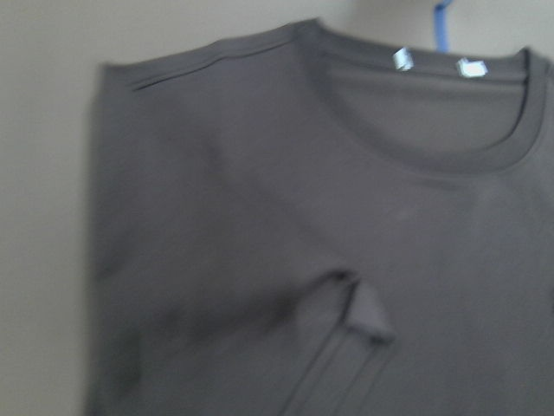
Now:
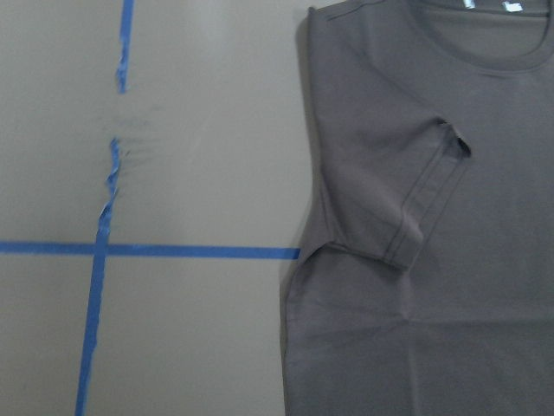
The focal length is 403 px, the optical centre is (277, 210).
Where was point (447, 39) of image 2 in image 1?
[364, 120]
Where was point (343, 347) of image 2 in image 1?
out of view
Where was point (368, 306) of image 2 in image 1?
out of view
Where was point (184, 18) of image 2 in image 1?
out of view
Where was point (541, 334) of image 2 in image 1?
out of view
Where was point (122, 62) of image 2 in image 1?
out of view
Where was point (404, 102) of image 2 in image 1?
[277, 240]
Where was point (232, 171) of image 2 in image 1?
out of view
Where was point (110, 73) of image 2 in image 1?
out of view
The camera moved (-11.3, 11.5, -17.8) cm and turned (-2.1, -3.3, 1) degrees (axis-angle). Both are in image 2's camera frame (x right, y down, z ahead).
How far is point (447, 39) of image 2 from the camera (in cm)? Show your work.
Same point in image 1: (364, 120)
Lens distortion: small
Corrected for the turn = (364, 120) rotated by (2.1, 3.3, -1) degrees = (388, 101)
Parallax in y = 101 - 39 = 62 px
Pixels from centre = 101 - 210 = -109 px
Depth = (focal length · move down - pixels from centre · move ahead) / parallax = (403 · 11.5 - (-109) · (-17.8)) / 62 = (4634.5 - 1940.2) / 62 = 2694.3 / 62 = 43.5 cm
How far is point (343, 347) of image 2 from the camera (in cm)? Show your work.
Same point in image 1: out of view, so can't triangulate
Estimated depth ≈ 32.8 cm
